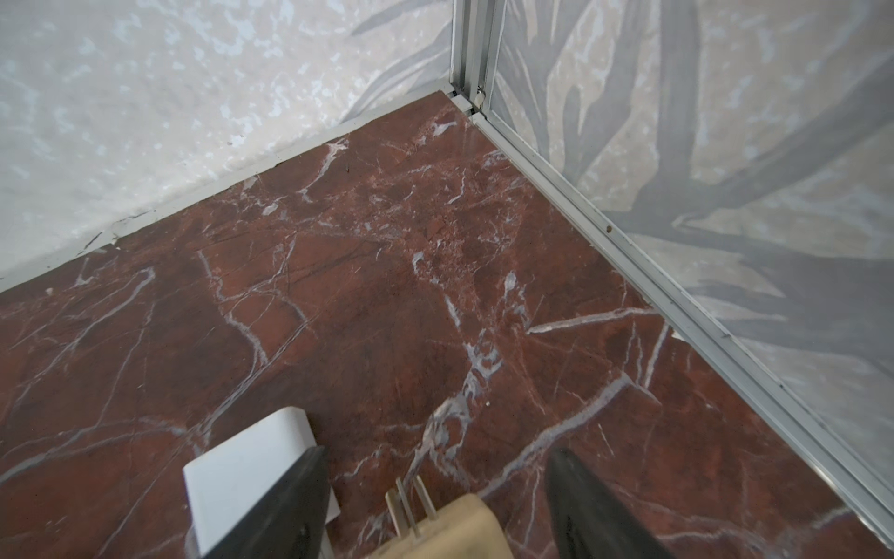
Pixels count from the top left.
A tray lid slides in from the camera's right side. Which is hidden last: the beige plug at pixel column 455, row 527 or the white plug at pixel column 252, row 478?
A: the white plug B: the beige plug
A: the white plug
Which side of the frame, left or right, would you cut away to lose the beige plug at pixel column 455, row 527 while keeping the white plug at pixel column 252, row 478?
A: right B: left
A: right
